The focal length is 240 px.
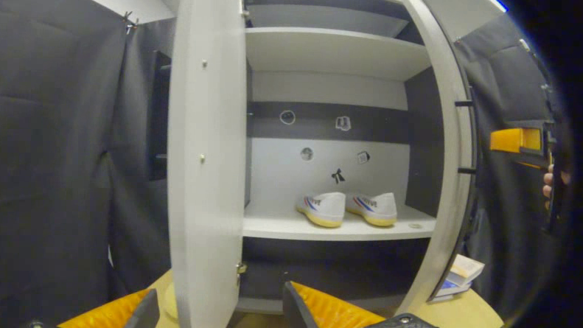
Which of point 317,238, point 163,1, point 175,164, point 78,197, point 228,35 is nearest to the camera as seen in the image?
point 175,164

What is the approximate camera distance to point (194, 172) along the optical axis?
0.567ft

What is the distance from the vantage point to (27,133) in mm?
410

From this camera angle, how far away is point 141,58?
91.4 centimetres

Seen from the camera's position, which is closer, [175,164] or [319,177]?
[175,164]

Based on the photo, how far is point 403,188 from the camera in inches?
29.07

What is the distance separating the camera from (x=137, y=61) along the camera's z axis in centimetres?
91.1

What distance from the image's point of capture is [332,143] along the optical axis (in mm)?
726

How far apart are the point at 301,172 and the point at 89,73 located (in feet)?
3.46

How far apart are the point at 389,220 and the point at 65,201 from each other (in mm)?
1075

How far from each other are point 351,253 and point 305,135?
0.47 m

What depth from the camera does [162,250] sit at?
901 mm

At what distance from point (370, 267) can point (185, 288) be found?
69.3 centimetres

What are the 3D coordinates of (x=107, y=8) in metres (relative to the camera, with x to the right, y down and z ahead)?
(-0.903, -1.044, 0.725)

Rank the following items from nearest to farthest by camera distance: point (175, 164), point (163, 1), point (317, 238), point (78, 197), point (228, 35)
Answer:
point (175, 164) < point (228, 35) < point (317, 238) < point (78, 197) < point (163, 1)

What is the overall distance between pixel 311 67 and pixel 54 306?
1.41 meters

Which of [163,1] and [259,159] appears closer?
[259,159]

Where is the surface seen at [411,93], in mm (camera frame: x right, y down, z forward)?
(416, -256, 676)

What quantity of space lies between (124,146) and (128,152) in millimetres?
46

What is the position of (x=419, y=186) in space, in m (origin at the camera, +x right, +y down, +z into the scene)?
(0.407, 0.071, 0.651)

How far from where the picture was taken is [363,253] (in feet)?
2.46

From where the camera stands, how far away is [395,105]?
2.363 ft

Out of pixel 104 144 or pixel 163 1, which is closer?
pixel 104 144
